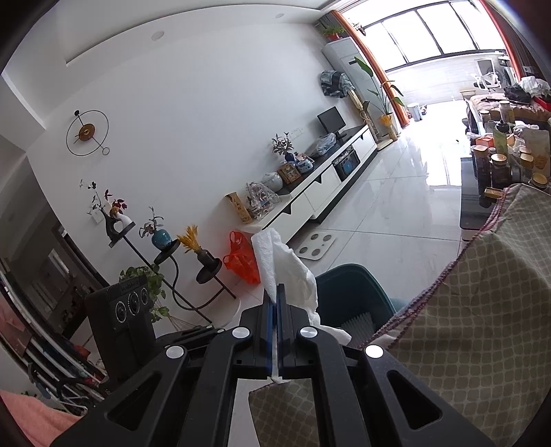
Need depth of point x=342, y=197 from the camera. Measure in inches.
77.3 inches, roughly.

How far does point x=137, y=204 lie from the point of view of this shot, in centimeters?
It's roughly 133.8 centimeters from the lens.

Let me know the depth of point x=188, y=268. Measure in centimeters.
153.0 centimeters, roughly.

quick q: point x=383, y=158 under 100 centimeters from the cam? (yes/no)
no

